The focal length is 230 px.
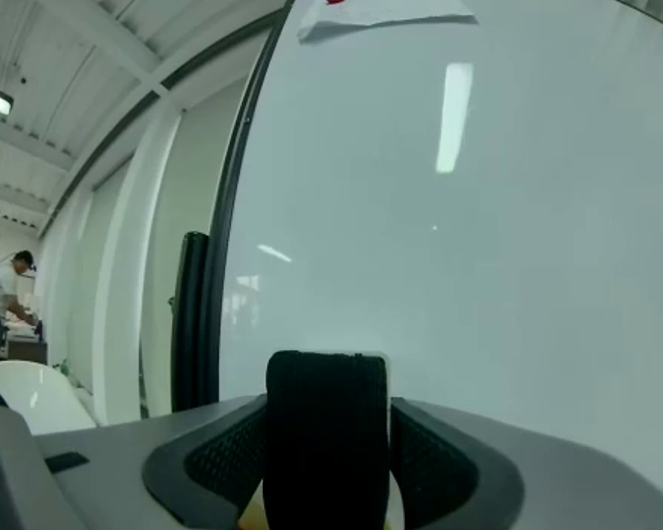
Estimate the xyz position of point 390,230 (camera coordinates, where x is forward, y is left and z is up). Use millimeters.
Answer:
(123, -32, 19)

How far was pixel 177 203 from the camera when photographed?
111.7 cm

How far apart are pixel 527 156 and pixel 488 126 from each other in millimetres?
32

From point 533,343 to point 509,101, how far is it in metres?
0.16

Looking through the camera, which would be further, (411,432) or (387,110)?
(387,110)

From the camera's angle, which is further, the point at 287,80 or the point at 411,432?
the point at 287,80

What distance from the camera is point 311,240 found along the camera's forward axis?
137 millimetres

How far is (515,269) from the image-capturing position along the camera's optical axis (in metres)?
0.10

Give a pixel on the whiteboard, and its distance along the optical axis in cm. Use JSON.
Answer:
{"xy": [530, 224], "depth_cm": 9.8}

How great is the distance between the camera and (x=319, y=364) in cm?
9.9

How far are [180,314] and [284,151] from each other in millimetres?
144

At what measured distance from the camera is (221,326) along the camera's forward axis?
0.472 ft

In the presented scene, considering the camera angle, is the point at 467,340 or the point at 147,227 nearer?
the point at 467,340

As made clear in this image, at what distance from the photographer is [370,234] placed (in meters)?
0.13

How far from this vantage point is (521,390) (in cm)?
8.0

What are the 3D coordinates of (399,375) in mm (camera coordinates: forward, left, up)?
(102, -33, -54)

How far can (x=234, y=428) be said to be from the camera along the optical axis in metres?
0.07

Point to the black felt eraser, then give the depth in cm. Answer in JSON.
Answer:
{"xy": [323, 459], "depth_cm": 8.1}

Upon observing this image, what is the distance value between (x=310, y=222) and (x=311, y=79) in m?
0.15
